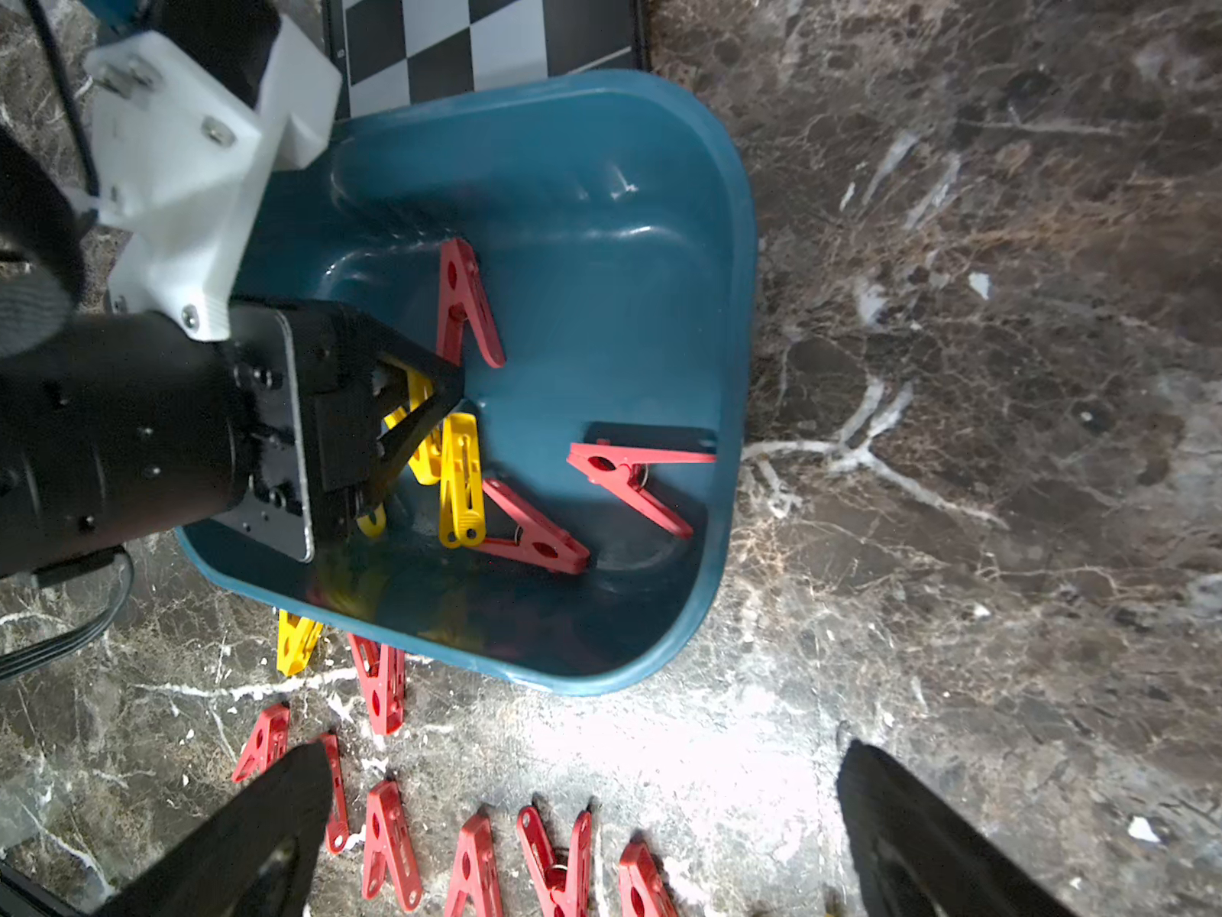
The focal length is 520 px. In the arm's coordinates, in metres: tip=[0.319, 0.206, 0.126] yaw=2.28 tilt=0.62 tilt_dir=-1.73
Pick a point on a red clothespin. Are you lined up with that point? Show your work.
Red clothespin: pixel (616, 466)
Going straight down, the gripper lands at: (658, 674)
Gap right in the picture ≈ -0.032 m
Gap up in the picture ≈ 0.052 m
Picture right, in the arm's axes = (cos(yaw), sin(yaw)) = (cos(2.28), sin(2.28)) = (-0.651, 0.759)
Picture up, in the arm's axes = (-sin(yaw), cos(yaw)) = (-0.759, -0.651)
Move = gap right · picture right + gap up · picture up = -0.032 · (-0.651, 0.759) + 0.052 · (-0.759, -0.651) = (-0.019, -0.058) m
Goal = tip + move = (0.319, 0.206) + (-0.019, -0.058) = (0.300, 0.148) m
Length of the move = √((-0.019)² + (-0.058)²) = 0.061 m
Lined up (within 0.02 m)? 0.061 ≥ 0.02, so no
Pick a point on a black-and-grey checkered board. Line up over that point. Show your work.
Black-and-grey checkered board: pixel (413, 52)
Going straight down, the gripper lands at: (658, 674)
Gap right in the picture ≈ -0.115 m
Gap up in the picture ≈ 0.212 m
Picture right, in the arm's axes = (cos(yaw), sin(yaw)) = (cos(2.28), sin(2.28)) = (-0.651, 0.759)
Picture up, in the arm's axes = (-sin(yaw), cos(yaw)) = (-0.759, -0.651)
Move = gap right · picture right + gap up · picture up = -0.115 · (-0.651, 0.759) + 0.212 · (-0.759, -0.651) = (-0.086, -0.225) m
Goal = tip + move = (0.319, 0.206) + (-0.086, -0.225) = (0.233, -0.019) m
Length of the move = √((-0.086)² + (-0.225)²) = 0.241 m
Lined up before the move (within 0.02 m)? 0.241 ≥ 0.02, so no
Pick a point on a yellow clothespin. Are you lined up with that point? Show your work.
Yellow clothespin: pixel (463, 517)
Going straight down, the gripper lands at: (658, 674)
Gap right in the picture ≈ -0.102 m
Gap up in the picture ≈ 0.032 m
Picture right, in the arm's axes = (cos(yaw), sin(yaw)) = (cos(2.28), sin(2.28)) = (-0.651, 0.759)
Picture up, in the arm's axes = (-sin(yaw), cos(yaw)) = (-0.759, -0.651)
Move = gap right · picture right + gap up · picture up = -0.102 · (-0.651, 0.759) + 0.032 · (-0.759, -0.651) = (0.042, -0.098) m
Goal = tip + move = (0.319, 0.206) + (0.042, -0.098) = (0.361, 0.108) m
Length of the move = √(0.042² + (-0.098)²) = 0.107 m
Lined up (within 0.02 m)? 0.107 ≥ 0.02, so no
